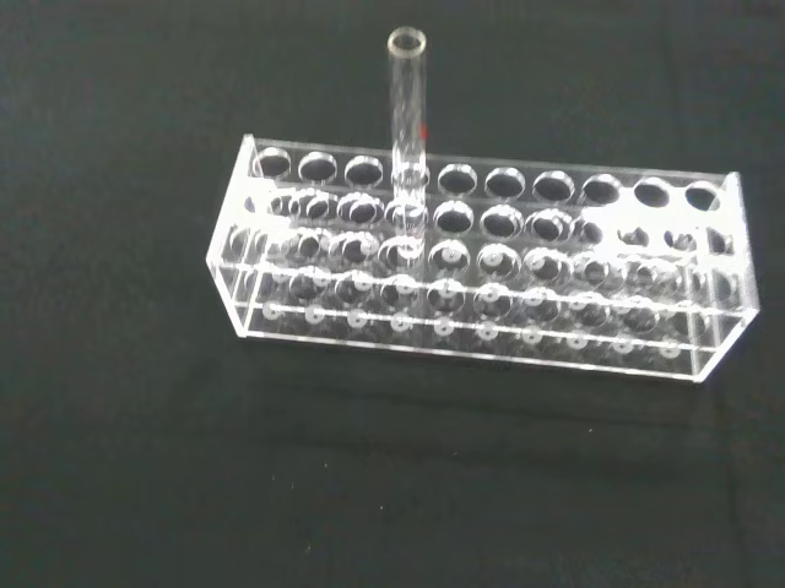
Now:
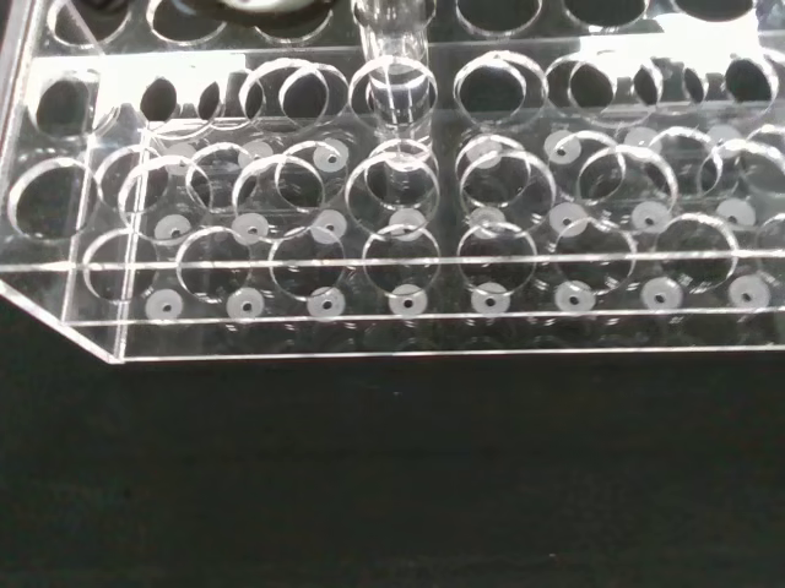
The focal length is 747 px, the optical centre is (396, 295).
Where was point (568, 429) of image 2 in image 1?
[476, 396]
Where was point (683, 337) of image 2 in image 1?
[544, 357]
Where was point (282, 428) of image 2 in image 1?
[326, 378]
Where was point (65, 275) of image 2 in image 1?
[238, 276]
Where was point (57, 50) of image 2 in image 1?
[255, 177]
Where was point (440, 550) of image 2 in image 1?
[401, 446]
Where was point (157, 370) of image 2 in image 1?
[263, 342]
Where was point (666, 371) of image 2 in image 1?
[532, 374]
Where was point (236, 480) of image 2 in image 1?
[298, 401]
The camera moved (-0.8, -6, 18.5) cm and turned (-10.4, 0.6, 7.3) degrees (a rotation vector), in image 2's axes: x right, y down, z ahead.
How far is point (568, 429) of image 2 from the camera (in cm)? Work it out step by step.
In image 1: (476, 396)
Lens distortion: small
With the camera's turn undone = (476, 396) rotated by (10.4, -0.6, -7.3) degrees = (471, 250)
Disparity in y = 250 - 429 = -179 px
Pixels from centre = 250 - 295 = -45 px
Depth = (focal length * move down - pixels from centre * move ahead) / disparity = (747 * (-6) - (-45) * 18.5) / (-179) = (-4482 - (-832.5)) / (-179) = -3649.5 / (-179) = 20.4 cm
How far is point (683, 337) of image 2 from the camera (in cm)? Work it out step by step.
In image 1: (544, 357)
Lens distortion: small
With the camera's turn undone = (544, 357) rotated by (10.4, -0.6, -7.3) degrees = (534, 202)
Disparity in x = 534 - 683 = -149 px
Pixels from centre = 534 - 396 = 138 px
Depth = (focal length * move right - pixels from centre * move ahead) / disparity = (747 * (-0.8) - 138 * 18.5) / (-149) = (-597.6 - 2553) / (-149) = -3150.6 / (-149) = 21.1 cm
